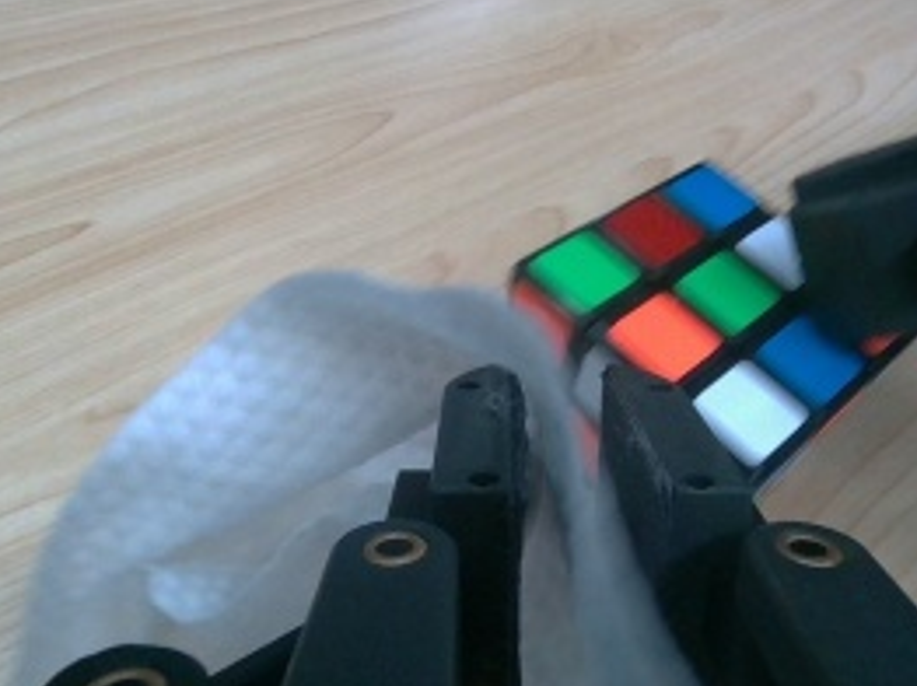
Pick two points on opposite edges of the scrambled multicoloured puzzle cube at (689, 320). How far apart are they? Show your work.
Actual size ≈ 5.4 cm
Edges: (593, 224), (806, 437)
Size in the image = √((806 − 593)² + (437 − 224)²) = 301 px
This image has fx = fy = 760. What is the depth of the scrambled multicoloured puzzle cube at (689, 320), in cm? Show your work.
Depth = focal length × actual size / size in the image = 760 × 5.4 / 301 = 13.6 cm
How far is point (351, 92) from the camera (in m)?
0.25
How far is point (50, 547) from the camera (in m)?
0.14
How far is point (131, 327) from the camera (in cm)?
18.3
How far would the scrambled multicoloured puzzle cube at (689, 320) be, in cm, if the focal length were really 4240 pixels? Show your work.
Depth = focal length × actual size / size in the image = 4240 × 5.4 / 301 = 76.1 cm
